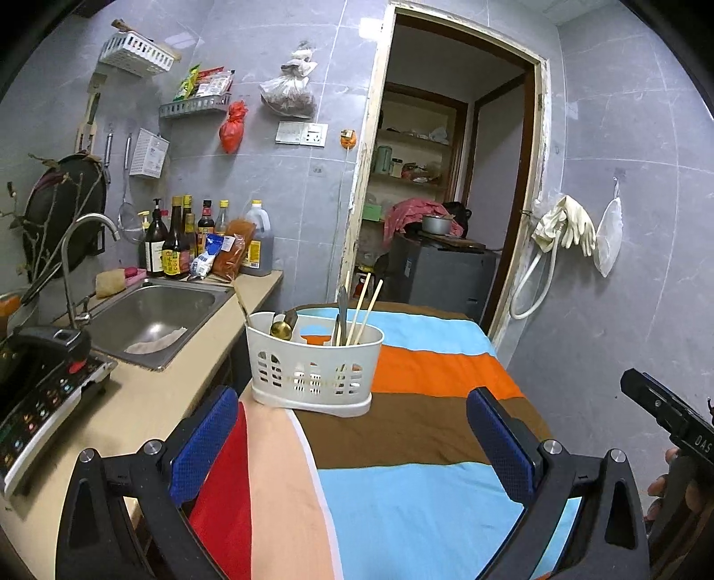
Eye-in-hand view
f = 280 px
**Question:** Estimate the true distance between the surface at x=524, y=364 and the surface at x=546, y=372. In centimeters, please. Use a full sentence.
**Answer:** The distance from the surface at x=524, y=364 to the surface at x=546, y=372 is 15.7 centimeters.

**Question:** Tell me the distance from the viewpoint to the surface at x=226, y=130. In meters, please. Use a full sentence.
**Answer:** The surface at x=226, y=130 sits 0.693 meters from the camera.

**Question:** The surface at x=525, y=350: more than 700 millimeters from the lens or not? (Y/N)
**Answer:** Y

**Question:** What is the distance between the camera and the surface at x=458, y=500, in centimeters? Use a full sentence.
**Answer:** From the viewpoint of this photo, the surface at x=458, y=500 is 25.2 centimeters away.

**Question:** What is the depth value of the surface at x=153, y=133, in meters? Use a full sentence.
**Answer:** In camera coordinates, the surface at x=153, y=133 has a depth of 0.623 meters.

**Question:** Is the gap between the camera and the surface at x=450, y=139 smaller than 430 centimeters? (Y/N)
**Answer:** Y

